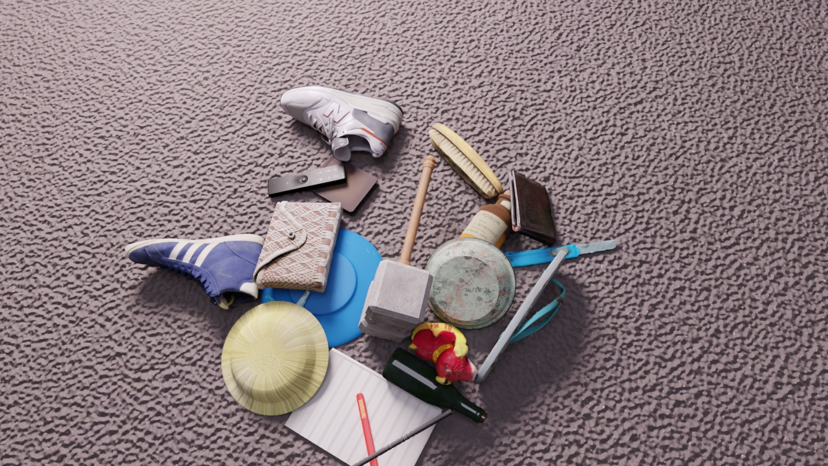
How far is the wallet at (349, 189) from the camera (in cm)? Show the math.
Edge pixels: (321, 166), (369, 195)
True size across the line of sight ≈ 10.5 cm
Size in the image = sqrt((369 - 321)^2 + (195 - 166)^2) = 56 px
Focal length ≈ 590 px
Depth = focal length * true size / size in the image = 590 * 10.5 / 56 = 110.6 cm
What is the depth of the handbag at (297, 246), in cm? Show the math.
Edge pixels: (296, 201), (296, 289)
True size across the line of sight ≈ 15.3 cm
Size in the image = 289 - 201 = 88 px
Depth = focal length * true size / size in the image = 590 * 15.3 / 88 = 102.6 cm
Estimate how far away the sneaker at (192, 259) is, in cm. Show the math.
Edge pixels: (126, 254), (262, 246)
True size across the line of sight ≈ 23.5 cm
Size in the image = sqrt((262 - 126)^2 + (254 - 246)^2) = 136 px
Depth = focal length * true size / size in the image = 590 * 23.5 / 136 = 101.9 cm
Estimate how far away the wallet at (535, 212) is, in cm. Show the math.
Edge pixels: (511, 170), (553, 245)
True size across the line of sight ≈ 15.1 cm
Size in the image = sqrt((553 - 511)^2 + (245 - 170)^2) = 86 px
Depth = focal length * true size / size in the image = 590 * 15.1 / 86 = 103.6 cm
